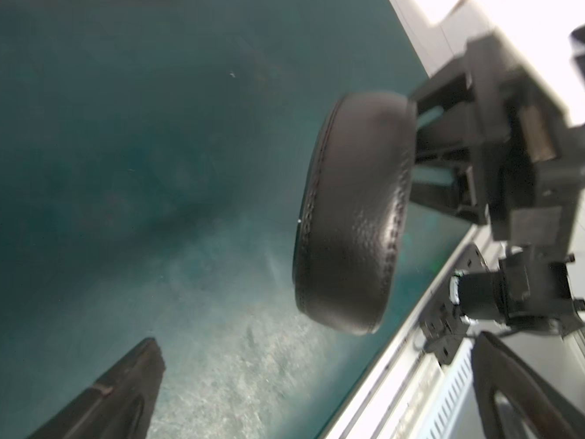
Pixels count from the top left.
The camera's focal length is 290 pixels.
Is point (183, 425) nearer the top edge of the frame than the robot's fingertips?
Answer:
no
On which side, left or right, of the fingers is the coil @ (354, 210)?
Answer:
right
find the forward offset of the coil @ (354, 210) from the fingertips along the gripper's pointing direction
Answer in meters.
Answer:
0.032
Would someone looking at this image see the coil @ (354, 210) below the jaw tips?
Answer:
no
